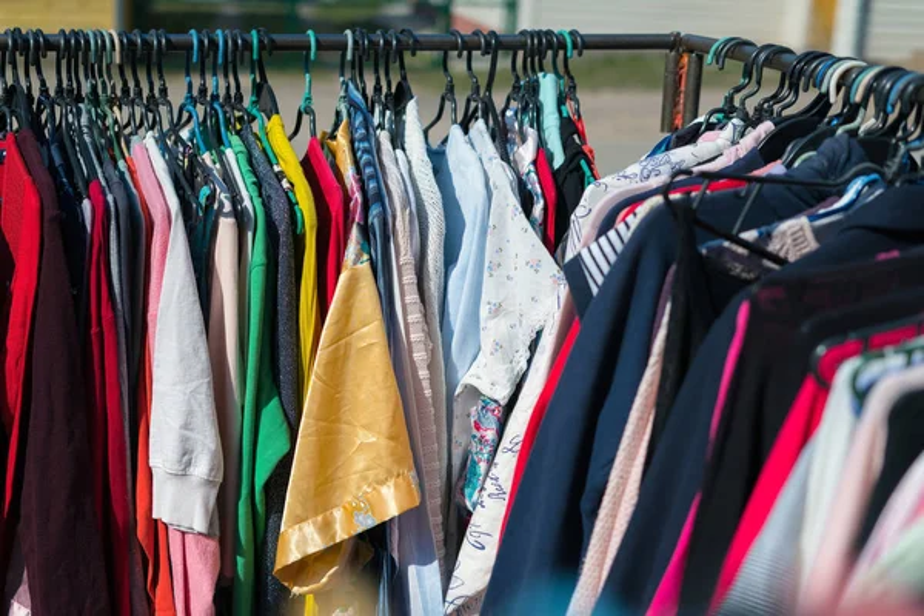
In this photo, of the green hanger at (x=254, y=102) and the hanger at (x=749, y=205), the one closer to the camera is the hanger.
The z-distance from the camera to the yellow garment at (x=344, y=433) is 2.0 m.
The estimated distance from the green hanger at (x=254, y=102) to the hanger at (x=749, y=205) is 0.8 m.
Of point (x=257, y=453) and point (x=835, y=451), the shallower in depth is point (x=835, y=451).
